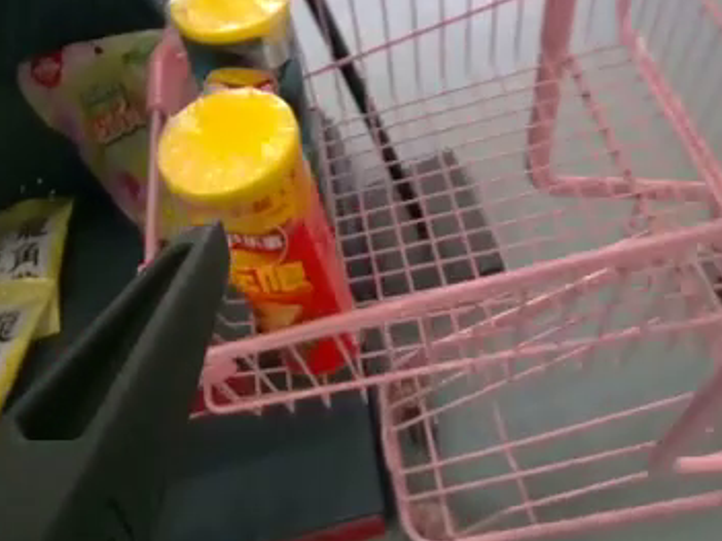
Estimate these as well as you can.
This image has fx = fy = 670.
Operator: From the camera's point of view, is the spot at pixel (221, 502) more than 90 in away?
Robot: Nope
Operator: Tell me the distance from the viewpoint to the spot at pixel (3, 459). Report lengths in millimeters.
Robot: 76 mm
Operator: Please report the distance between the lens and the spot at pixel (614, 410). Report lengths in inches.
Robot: 39.2 in
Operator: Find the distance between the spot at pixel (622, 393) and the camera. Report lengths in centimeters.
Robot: 100.6 cm
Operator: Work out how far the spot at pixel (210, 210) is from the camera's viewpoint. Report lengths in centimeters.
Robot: 33.0 cm
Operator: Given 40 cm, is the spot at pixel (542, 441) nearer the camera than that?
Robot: Nope
